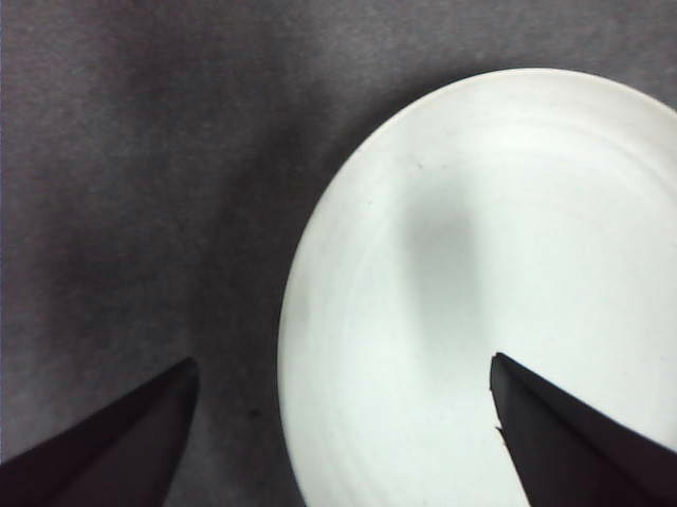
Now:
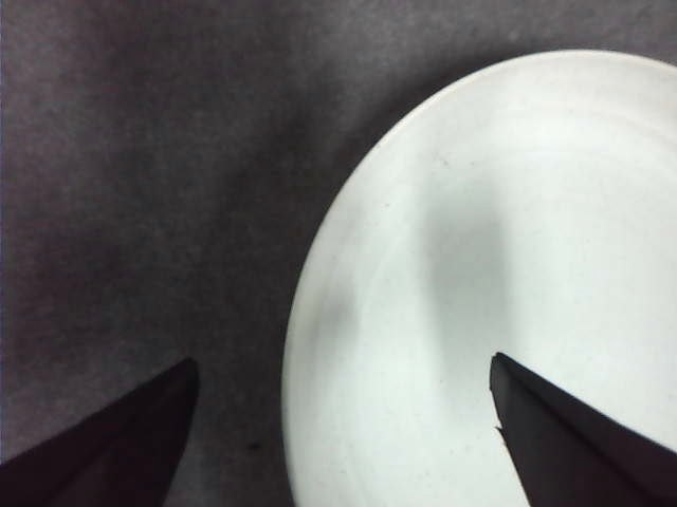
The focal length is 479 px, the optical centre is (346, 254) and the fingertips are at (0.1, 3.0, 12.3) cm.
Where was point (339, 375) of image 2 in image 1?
[328, 351]
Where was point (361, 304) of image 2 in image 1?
[347, 289]
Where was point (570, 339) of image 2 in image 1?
[534, 323]
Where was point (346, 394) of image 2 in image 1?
[335, 368]
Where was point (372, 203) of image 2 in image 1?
[356, 200]
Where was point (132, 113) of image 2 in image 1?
[150, 125]
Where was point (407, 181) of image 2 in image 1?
[387, 181]
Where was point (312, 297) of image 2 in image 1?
[303, 281]
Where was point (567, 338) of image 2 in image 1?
[531, 322]
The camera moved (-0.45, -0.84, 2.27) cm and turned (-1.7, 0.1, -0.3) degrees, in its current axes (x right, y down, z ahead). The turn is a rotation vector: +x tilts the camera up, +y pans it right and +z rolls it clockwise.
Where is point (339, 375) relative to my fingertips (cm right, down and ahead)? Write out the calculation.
In image 1: (328, 351)
Lens distortion: small
With the camera's turn undone = (328, 351) rotated by (1.7, -0.1, 0.3) degrees = (327, 336)
Disparity in y = 336 - 375 = -39 px
Pixels from centre = 336 - 254 = 82 px
Depth = (focal length * move down - pixels from centre * move ahead) / disparity = (479 * (-0.84) - 82 * 2.27) / (-39) = (-402.36 - 186.14) / (-39) = -588.5 / (-39) = 15.1 cm
Right of the camera = (x - centre x) * depth / focal length = (339 - 346) * 15.1 / 479 = -0.2 cm
Down from the camera = (y - centre y) * depth / focal length = (375 - 254) * 15.1 / 479 = 3.8 cm
From the fingertips = (right, down, depth) - fingertips = (-0.2, 3.8, 15.1) - (0.1, 3.0, 12.3) = (-0.3, 0.8, 2.8) cm
Would the fingertips close on that exact spot? no
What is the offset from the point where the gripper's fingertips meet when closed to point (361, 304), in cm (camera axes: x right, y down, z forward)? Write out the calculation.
In image 1: (347, 289)
Lens distortion: small
With the camera's turn undone = (347, 289) rotated by (1.7, -0.1, 0.3) degrees = (346, 275)
Disparity in y = 275 - 304 = -29 px
Pixels from centre = 275 - 254 = 21 px
Depth = (focal length * move down - pixels from centre * move ahead) / disparity = (479 * (-0.84) - 21 * 2.27) / (-29) = (-402.36 - 47.67) / (-29) = -450.03 / (-29) = 15.5 cm
Right of the camera = (x - centre x) * depth / focal length = (361 - 346) * 15.5 / 479 = 0.5 cm
Down from the camera = (y - centre y) * depth / focal length = (304 - 254) * 15.5 / 479 = 1.6 cm
From the fingertips = (right, down, depth) - fingertips = (0.5, 1.6, 15.5) - (0.1, 3.0, 12.3) = (0.4, -1.4, 3.2) cm
Would the fingertips close on that exact spot? no
